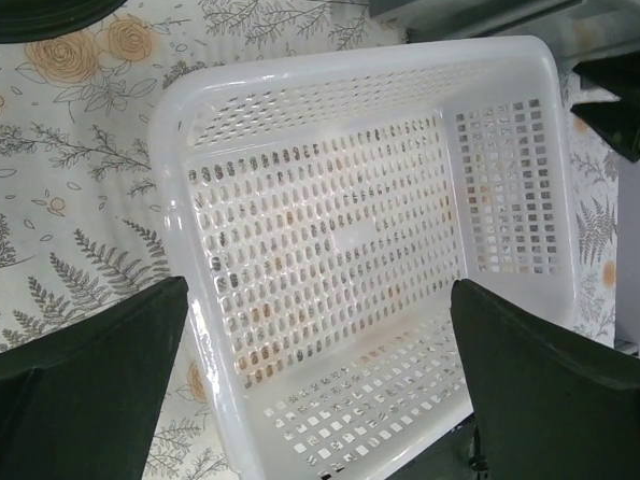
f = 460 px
By how much should the gripper move forward to bring its tips level with the basket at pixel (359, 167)? roughly 22.1cm
By how much should the gripper move forward to bring its tips level with the floral cloth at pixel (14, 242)? roughly 8.3cm
Where does the basket sit, left or right, with respect to the gripper? right
Sideways, where's the floral cloth compared to the fingertips? 18.0cm to the left
